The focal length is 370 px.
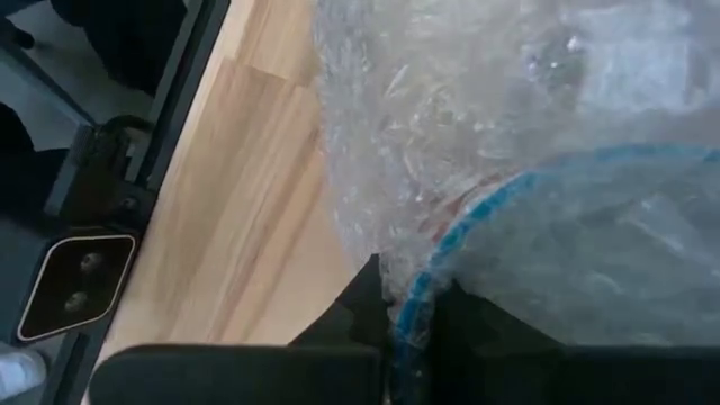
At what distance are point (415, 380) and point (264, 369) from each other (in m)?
0.05

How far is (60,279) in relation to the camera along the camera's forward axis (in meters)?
0.15

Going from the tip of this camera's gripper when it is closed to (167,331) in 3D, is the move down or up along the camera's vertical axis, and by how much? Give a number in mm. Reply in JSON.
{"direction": "down", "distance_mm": 49}

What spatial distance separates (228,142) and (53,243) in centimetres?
8.8

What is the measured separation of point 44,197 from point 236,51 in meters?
0.12

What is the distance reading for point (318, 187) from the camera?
0.19m

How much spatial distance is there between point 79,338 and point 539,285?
225 millimetres

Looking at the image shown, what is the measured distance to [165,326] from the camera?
7.56 inches

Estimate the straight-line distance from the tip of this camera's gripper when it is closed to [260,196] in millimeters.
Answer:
108

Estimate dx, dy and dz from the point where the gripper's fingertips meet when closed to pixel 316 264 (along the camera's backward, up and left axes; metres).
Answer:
(-0.082, -0.013, 0.033)

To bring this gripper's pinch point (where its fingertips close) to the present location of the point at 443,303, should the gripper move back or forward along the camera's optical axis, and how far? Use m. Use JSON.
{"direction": "back", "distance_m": 0.036}

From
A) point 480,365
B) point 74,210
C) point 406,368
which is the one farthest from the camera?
point 74,210

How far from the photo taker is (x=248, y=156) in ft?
0.64

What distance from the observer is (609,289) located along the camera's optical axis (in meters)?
0.10

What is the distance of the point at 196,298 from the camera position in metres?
0.19

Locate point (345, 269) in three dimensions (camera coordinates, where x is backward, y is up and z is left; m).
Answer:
(-0.190, -0.034, 0.007)

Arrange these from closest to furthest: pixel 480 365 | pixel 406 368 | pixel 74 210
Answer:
pixel 480 365 < pixel 406 368 < pixel 74 210

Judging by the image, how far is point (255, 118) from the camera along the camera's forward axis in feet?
0.64

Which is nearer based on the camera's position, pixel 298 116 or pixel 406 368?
pixel 406 368

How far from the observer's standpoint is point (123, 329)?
7.57 inches

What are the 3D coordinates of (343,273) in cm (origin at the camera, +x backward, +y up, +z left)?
(-19.0, -3.6, 0.9)

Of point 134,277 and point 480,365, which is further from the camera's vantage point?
point 134,277

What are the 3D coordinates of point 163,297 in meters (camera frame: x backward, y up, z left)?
(-0.193, -0.050, 0.104)

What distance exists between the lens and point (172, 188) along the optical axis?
195 millimetres

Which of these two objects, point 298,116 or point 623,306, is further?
point 298,116

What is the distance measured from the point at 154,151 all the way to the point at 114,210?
0.125ft
